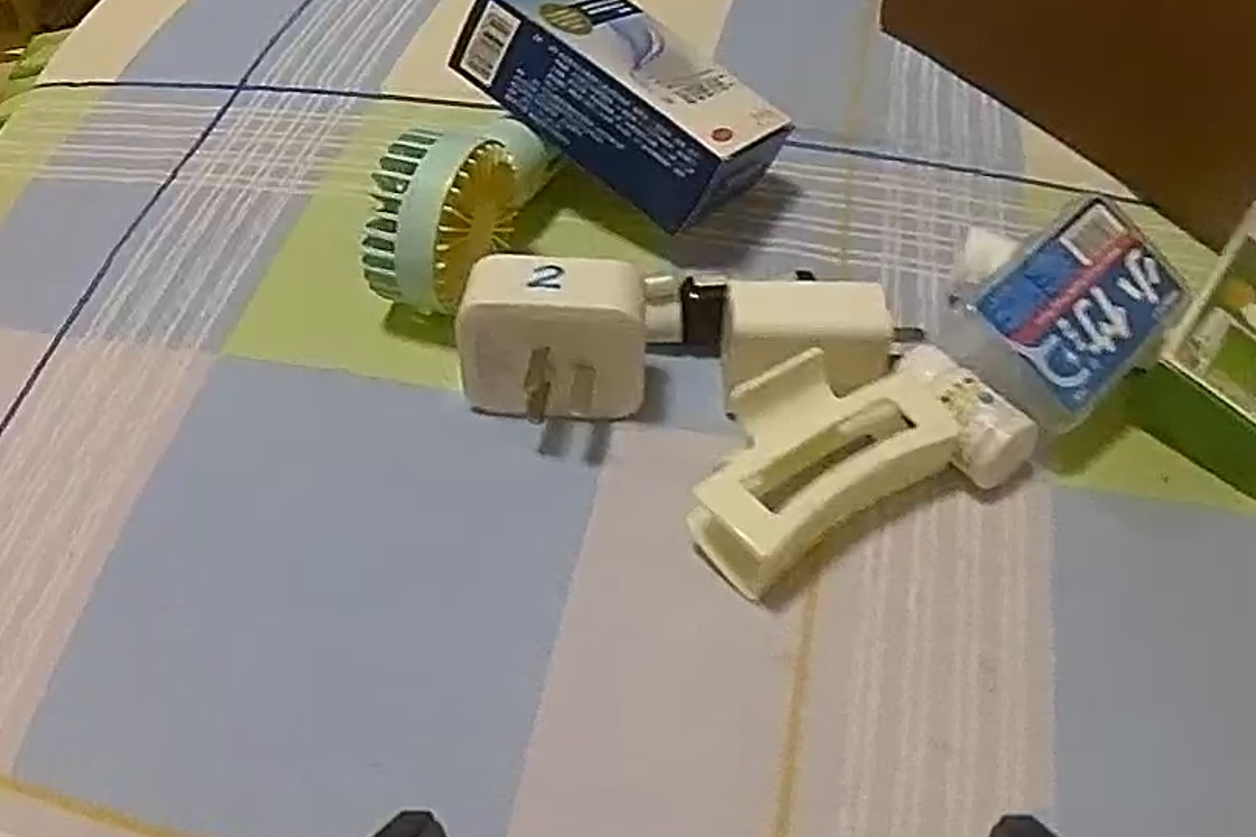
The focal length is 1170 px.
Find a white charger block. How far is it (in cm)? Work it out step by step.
Pixel: (546, 332)
Edges: (455, 333), (645, 340)
Span in the image = √((645 - 455)² + (340 - 333)²) = 190 px
Physical span ≈ 5.9 cm
Distance from the camera = focal length · physical span / span in the image = 1170 · 5.9 / 190 = 36.3 cm
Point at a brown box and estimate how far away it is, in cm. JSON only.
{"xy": [1213, 16], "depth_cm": 39.5}
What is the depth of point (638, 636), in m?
0.332
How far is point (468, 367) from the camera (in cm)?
35.8
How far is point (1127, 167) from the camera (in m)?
0.474
